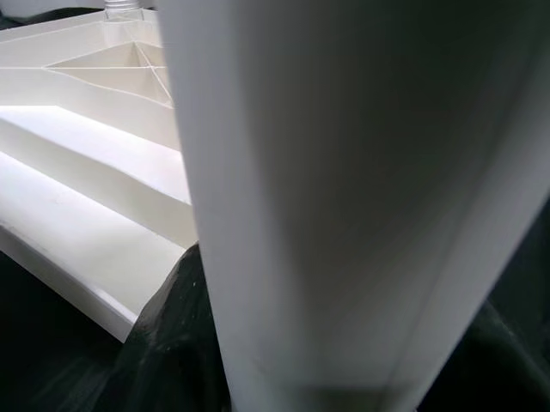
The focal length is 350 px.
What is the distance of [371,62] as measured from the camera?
0.044m

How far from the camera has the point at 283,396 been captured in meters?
0.059

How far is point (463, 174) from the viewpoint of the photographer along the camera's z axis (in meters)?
0.052

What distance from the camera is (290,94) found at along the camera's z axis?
0.159 ft

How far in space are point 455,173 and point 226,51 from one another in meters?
0.037

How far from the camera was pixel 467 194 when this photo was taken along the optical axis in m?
0.054

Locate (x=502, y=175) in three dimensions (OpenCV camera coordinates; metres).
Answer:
(0.036, -0.004, 0.054)

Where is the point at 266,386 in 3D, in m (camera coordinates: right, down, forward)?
(-0.001, 0.031, 0.059)

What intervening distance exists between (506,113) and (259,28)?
3.6 cm

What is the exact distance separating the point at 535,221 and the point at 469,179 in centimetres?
2.7

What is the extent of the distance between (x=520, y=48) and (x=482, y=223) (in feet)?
0.090

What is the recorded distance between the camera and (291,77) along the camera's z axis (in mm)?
47

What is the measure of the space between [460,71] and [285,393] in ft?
0.182

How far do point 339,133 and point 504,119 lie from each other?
0.077 ft

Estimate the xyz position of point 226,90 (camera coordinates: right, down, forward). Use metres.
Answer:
(-0.007, -0.016, 0.050)

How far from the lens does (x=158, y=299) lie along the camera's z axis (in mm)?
62

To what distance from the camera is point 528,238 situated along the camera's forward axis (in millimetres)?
68

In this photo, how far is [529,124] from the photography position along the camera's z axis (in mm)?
51
